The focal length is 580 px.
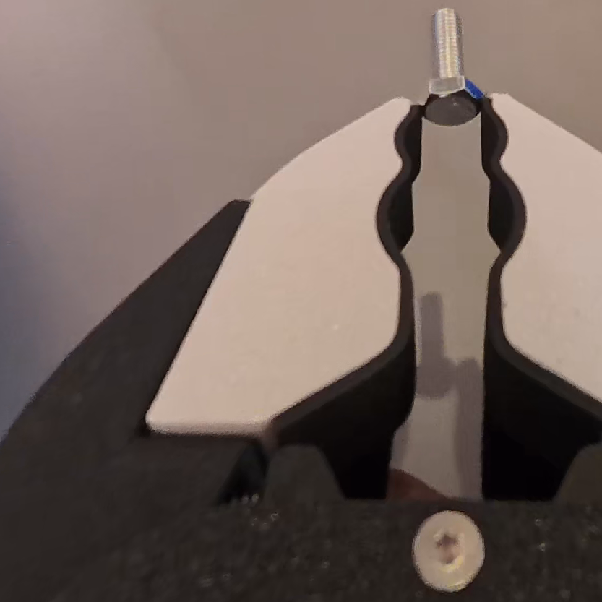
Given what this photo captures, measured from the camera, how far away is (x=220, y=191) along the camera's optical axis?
0.756ft

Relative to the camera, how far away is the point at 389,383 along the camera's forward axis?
75mm

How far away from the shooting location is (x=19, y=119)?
10.29 inches

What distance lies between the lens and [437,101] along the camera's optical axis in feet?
0.400

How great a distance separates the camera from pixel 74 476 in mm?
72

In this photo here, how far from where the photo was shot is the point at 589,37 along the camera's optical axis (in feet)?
0.752

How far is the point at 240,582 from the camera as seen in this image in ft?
0.188

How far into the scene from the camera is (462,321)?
0.193m

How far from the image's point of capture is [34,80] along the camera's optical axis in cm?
27.0

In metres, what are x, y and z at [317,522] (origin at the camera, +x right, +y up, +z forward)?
(0.003, -0.018, 0.059)
